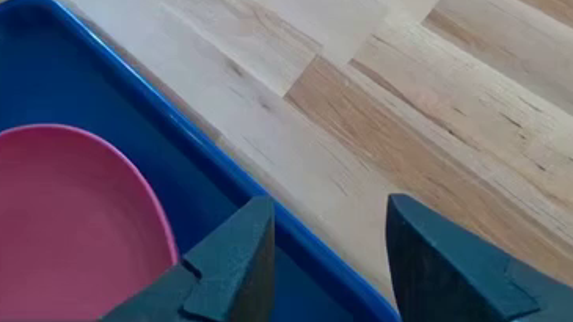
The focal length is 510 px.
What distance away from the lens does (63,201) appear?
0.369 metres

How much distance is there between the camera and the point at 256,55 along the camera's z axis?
354 mm

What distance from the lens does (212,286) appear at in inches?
2.66

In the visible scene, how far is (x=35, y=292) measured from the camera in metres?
0.366

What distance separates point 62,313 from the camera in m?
0.356

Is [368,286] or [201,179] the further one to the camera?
[201,179]

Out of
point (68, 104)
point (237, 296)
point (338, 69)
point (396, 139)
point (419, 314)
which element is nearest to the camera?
point (237, 296)

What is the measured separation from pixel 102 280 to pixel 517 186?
26.9cm

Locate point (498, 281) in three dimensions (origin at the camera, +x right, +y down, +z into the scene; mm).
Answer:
(29, 16, 70)

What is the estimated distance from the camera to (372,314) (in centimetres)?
28.2

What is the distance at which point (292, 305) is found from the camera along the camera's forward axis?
31.1 centimetres

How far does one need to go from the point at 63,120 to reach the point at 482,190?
308mm

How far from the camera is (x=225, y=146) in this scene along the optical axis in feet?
1.143

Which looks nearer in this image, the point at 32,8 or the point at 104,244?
the point at 104,244

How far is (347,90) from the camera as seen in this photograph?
0.327 m

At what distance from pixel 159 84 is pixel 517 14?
247mm

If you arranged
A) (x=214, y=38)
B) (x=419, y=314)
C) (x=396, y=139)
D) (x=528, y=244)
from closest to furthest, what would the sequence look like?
1. (x=419, y=314)
2. (x=528, y=244)
3. (x=396, y=139)
4. (x=214, y=38)

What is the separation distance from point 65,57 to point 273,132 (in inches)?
7.72

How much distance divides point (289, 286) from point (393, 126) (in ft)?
0.380

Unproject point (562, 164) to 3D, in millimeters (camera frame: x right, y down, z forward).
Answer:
(151, 1, 278)

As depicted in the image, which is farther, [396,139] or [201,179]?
[201,179]

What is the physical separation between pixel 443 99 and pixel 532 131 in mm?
53

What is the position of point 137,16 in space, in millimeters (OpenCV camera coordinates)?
(-118, -114, 396)
